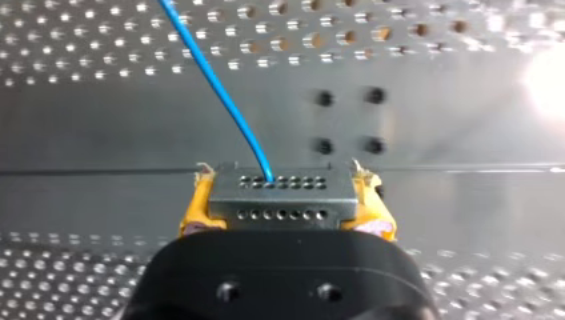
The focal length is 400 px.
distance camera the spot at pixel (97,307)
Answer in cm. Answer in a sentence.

It's roughly 33.6 centimeters from the lens.

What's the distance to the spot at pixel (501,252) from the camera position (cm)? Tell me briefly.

About 24.9 centimeters.

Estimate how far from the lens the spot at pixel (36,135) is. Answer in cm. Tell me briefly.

Somewhere near 31.0 centimeters.

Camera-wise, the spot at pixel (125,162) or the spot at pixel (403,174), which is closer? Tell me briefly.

The spot at pixel (403,174), by the look of it.

